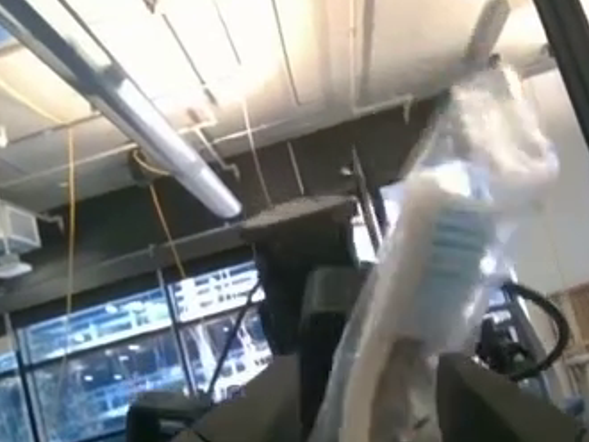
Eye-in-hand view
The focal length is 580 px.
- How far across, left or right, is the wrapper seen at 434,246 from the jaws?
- Right: 1.1 centimetres
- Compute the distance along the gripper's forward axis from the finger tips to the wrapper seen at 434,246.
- 0.5 centimetres
